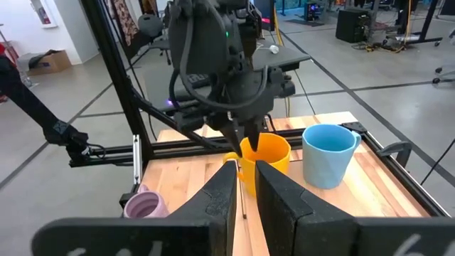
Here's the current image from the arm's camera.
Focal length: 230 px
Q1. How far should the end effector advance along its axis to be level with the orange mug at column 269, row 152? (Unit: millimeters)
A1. Approximately 304 millimeters.

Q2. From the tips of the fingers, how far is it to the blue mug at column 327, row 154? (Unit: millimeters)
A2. Approximately 313 millimeters.

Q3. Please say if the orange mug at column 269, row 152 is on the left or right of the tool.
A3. Right.

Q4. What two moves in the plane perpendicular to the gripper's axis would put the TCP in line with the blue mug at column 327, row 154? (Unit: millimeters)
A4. Right 157 millimeters / down 115 millimeters.

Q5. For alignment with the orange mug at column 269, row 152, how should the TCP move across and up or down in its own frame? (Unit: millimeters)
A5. Right 74 millimeters / down 140 millimeters.

